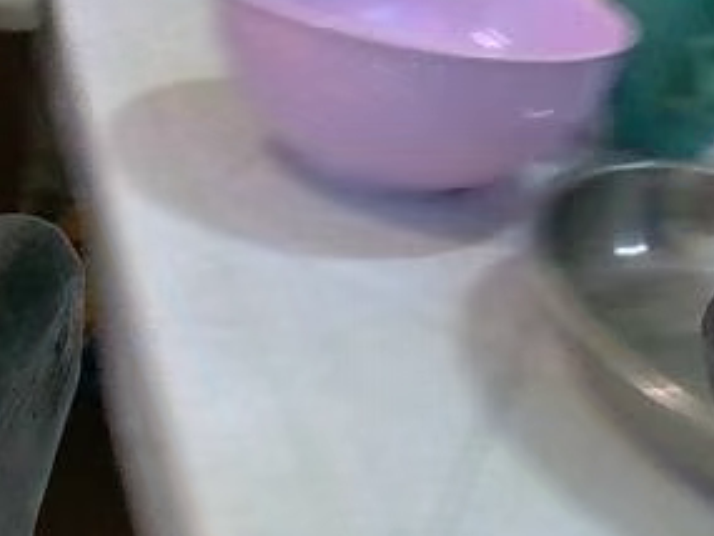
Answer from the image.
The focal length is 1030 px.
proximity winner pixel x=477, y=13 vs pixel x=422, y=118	pixel x=422, y=118
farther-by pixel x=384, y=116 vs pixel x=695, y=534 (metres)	0.068
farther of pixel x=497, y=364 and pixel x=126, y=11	pixel x=126, y=11
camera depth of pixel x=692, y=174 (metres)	0.323
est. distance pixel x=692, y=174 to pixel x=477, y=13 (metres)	0.111
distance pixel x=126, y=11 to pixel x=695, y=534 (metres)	0.352
